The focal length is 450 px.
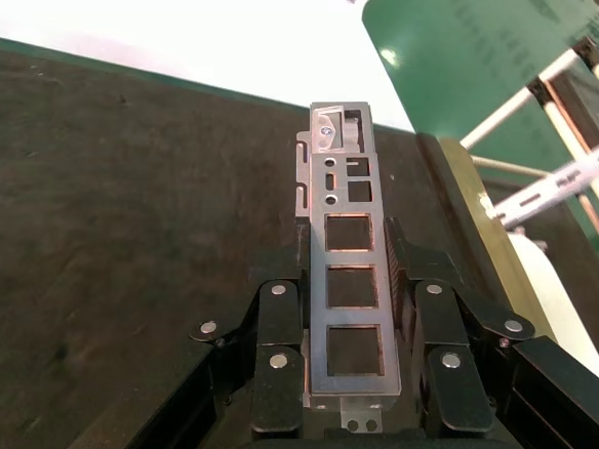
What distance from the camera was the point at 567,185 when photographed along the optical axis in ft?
1.545

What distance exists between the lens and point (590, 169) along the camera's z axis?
454 mm

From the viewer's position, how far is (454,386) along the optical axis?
86 mm

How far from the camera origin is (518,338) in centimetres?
9.8

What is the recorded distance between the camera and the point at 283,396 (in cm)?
8.6
